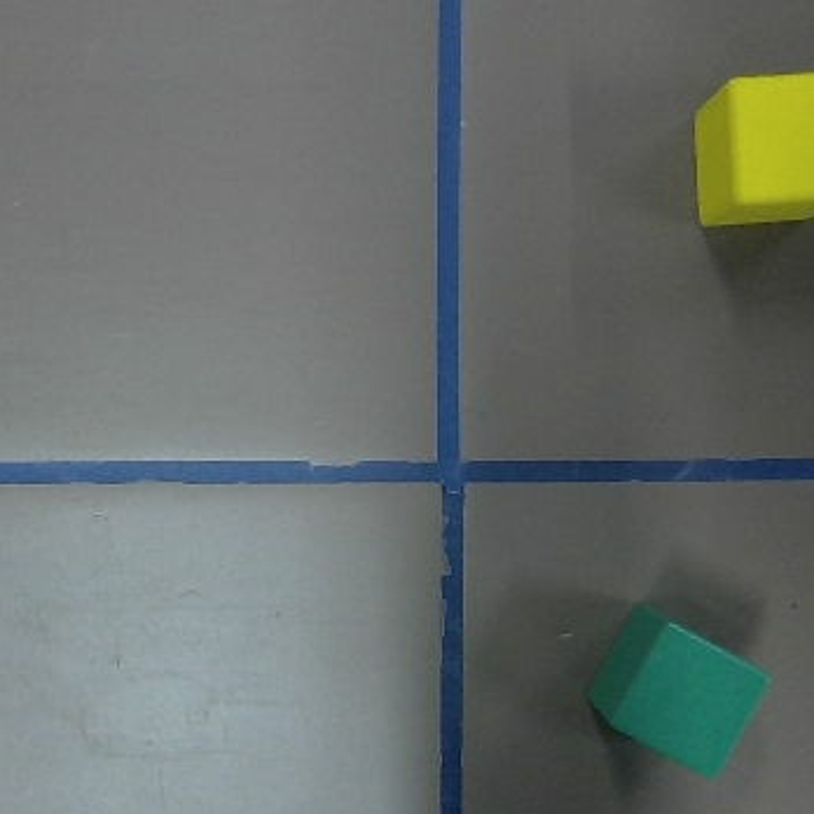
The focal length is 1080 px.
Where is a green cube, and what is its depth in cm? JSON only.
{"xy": [672, 691], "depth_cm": 43.6}
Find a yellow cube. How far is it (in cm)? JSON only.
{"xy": [777, 136], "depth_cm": 42.4}
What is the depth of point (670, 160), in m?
0.47
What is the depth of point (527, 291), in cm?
47.9
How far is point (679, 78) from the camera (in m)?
0.47
